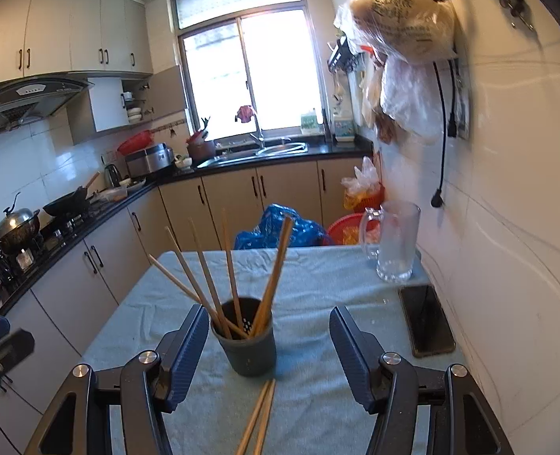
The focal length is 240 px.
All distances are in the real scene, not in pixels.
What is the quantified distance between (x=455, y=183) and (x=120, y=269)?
152.5 centimetres

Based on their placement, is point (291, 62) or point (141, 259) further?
point (291, 62)

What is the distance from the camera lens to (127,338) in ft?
1.273

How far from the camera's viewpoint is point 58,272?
72.3 cm

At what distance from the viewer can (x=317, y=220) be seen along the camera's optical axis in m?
1.572

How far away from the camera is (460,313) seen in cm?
46.5

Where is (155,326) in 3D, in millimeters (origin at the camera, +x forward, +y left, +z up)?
(419, 252, -198)

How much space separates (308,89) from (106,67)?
61.36 inches

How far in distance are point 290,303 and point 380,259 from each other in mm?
208

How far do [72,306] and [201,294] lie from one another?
1.014 meters

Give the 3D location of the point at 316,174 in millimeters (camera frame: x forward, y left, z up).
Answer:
(1429, -222, 321)

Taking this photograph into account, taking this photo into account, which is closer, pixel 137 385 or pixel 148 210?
pixel 137 385

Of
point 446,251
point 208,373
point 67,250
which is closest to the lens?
point 208,373

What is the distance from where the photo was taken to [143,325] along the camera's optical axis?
0.420 meters

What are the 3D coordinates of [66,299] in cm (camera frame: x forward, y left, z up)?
(74.1, 95.3, -30.5)

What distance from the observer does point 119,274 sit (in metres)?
1.127

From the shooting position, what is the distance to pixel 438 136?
49.0 centimetres

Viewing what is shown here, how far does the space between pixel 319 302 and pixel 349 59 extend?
4.843ft

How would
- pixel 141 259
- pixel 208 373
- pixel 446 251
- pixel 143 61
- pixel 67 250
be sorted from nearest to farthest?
pixel 208 373, pixel 446 251, pixel 67 250, pixel 141 259, pixel 143 61

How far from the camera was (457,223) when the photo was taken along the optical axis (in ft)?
1.637

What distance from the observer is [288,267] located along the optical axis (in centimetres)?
55.5

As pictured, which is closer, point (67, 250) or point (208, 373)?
point (208, 373)

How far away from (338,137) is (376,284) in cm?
149.0
